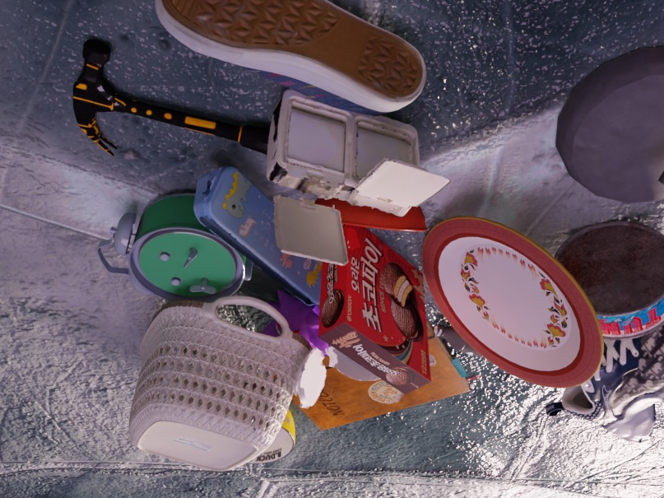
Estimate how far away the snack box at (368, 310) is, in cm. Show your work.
Edges: (365, 228), (375, 380)
Actual size: about 16.5 cm
Size in the image = sqrt((375 - 365)^2 + (380 - 228)^2) = 152 px
Focal length: about 750 px
Depth = focal length * actual size / size in the image = 750 * 16.5 / 152 = 81.4 cm
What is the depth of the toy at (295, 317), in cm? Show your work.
Edges: (268, 325), (329, 346)
Actual size: about 7.8 cm
Size in the image = sqrt((329 - 268)^2 + (346 - 325)^2) = 65 px
Depth = focal length * actual size / size in the image = 750 * 7.8 / 65 = 90.0 cm
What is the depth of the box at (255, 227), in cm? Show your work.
Edges: (197, 182), (319, 277)
Actual size: about 16.4 cm
Size in the image = sqrt((319 - 197)^2 + (277 - 182)^2) = 155 px
Depth = focal length * actual size / size in the image = 750 * 16.4 / 155 = 79.4 cm
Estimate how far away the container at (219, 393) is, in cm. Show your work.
Edges: (136, 383), (296, 383)
Actual size: about 18.6 cm
Size in the image = 296 - 136 = 160 px
Depth = focal length * actual size / size in the image = 750 * 18.6 / 160 = 87.2 cm
